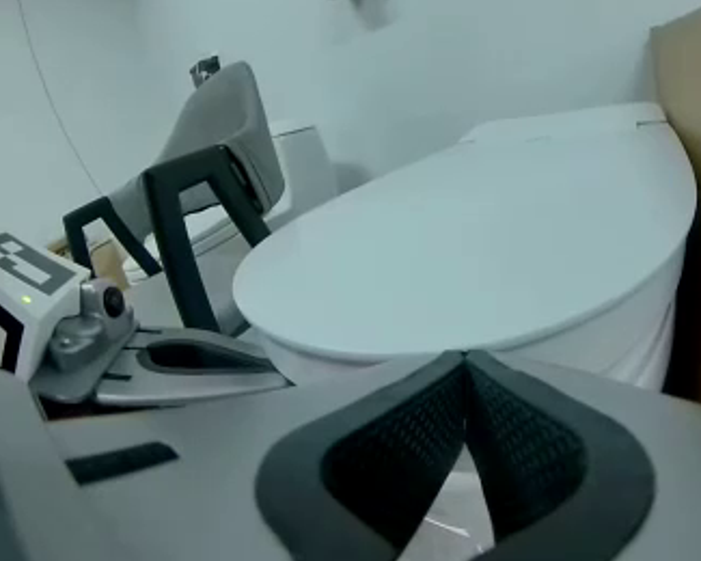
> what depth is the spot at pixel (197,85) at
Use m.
1.585
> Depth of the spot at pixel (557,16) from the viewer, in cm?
49.0
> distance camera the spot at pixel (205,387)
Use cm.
17.1
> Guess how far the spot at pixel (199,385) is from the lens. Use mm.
172
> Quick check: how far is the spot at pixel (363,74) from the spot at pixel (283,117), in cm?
53.8
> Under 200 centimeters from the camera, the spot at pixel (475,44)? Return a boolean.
True
